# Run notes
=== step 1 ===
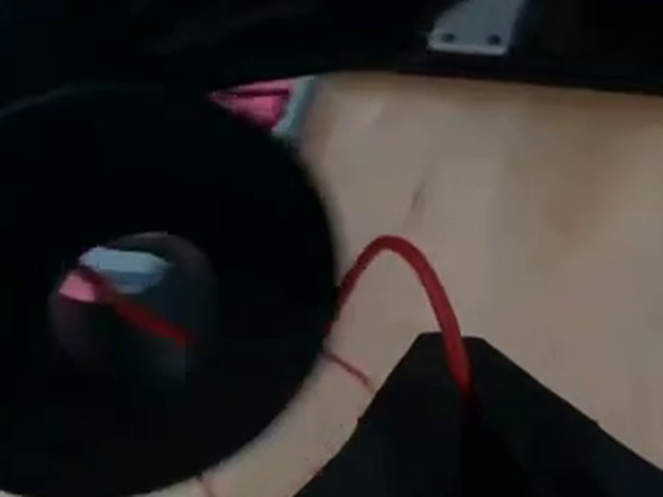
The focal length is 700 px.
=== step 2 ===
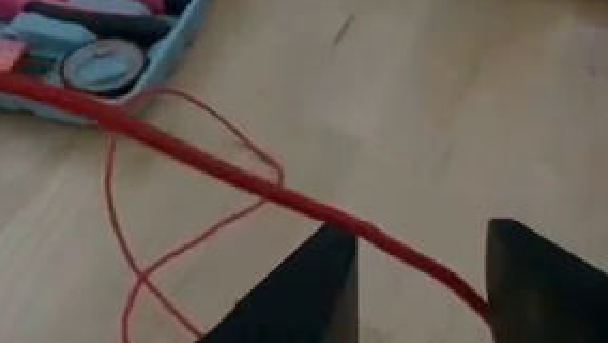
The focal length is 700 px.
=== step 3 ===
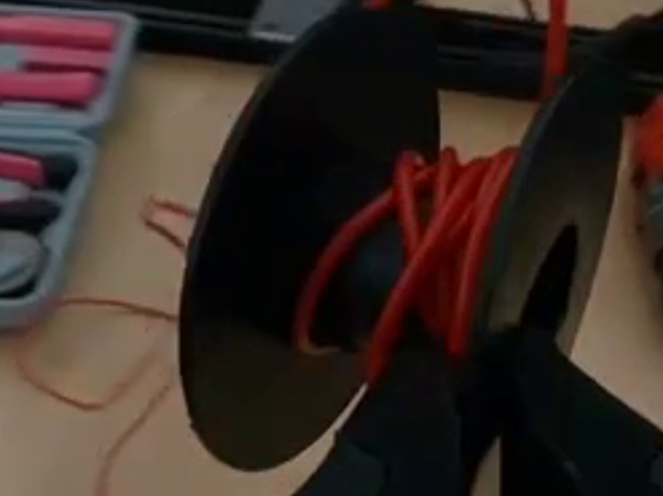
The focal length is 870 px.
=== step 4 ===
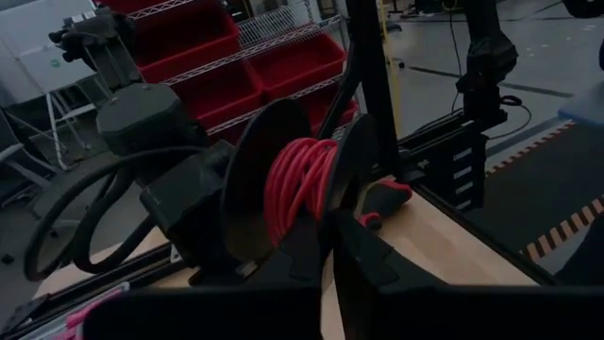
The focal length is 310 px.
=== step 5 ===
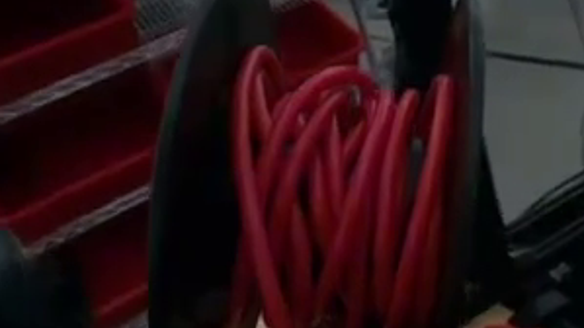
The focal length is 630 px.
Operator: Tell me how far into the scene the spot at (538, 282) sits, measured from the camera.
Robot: ~56.2 centimeters
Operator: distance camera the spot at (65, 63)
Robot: ~162.3 centimeters
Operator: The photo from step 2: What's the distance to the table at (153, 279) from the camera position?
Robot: ~29.7 centimeters
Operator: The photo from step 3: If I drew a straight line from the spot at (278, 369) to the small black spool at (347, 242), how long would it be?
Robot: ~2.2 centimeters
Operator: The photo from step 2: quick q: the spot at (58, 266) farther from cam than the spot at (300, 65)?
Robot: no
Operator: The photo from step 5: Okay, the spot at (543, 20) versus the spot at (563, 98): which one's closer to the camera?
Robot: the spot at (563, 98)
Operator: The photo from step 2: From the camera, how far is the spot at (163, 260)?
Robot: ~30.2 centimeters
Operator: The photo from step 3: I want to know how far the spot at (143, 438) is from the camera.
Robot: ~37.9 centimeters
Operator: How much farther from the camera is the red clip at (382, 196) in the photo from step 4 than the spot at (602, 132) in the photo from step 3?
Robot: 35.5 centimeters
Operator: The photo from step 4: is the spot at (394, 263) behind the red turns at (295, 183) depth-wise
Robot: no
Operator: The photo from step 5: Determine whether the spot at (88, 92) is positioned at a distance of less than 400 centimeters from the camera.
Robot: yes
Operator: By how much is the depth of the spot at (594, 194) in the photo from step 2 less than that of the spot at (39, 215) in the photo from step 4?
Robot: 230.8 centimeters
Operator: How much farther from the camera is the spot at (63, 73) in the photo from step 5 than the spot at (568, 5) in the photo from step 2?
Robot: 119.1 centimeters
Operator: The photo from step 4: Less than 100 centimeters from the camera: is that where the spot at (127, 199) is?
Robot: no
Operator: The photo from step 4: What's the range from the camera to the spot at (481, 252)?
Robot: ~39.3 centimeters
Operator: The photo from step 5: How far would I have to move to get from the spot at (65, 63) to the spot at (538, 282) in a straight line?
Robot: ~135.0 centimeters
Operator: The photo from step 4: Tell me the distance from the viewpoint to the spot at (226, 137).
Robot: ~186.9 centimeters
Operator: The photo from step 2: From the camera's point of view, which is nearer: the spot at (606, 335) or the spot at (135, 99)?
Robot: the spot at (606, 335)
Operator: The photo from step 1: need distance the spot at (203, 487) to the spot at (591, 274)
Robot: ~20.5 centimeters
